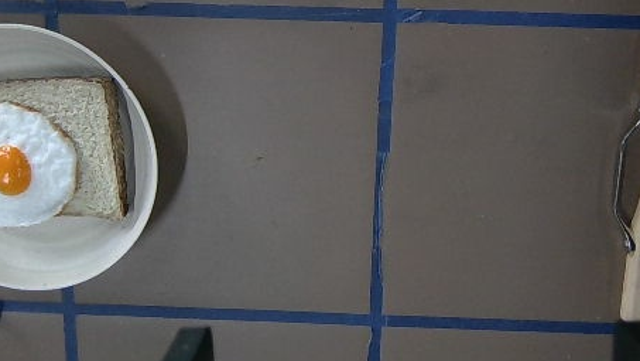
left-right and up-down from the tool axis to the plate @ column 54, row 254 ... 10 in left and 4 in down
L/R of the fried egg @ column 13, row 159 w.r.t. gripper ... left
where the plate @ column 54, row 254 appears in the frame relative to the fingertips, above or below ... above
